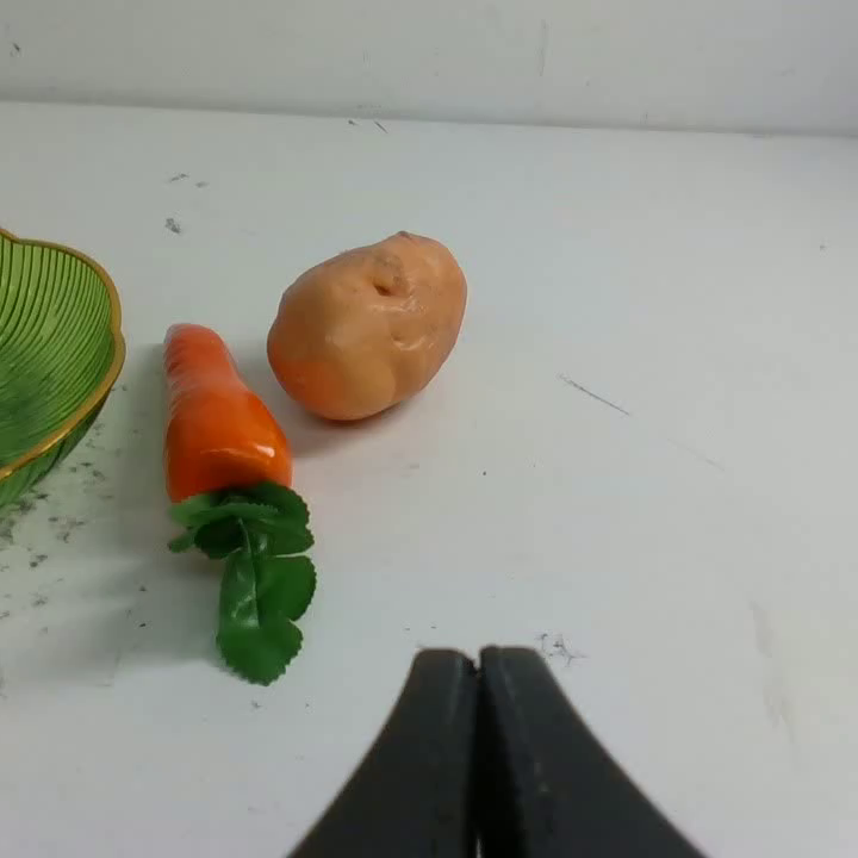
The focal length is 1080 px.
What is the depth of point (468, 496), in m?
0.392
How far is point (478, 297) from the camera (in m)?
0.531
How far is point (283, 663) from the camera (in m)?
0.314
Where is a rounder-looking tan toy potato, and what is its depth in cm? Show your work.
Location: (370, 325)
Edges: (275, 375), (465, 281)
Size in the image = √((465 − 275)² + (375 − 281)²) = 212 px
True size ≈ 8.1 cm
Depth = focal length × true size / size in the image = 1080 × 8.1 / 212 = 41.3 cm
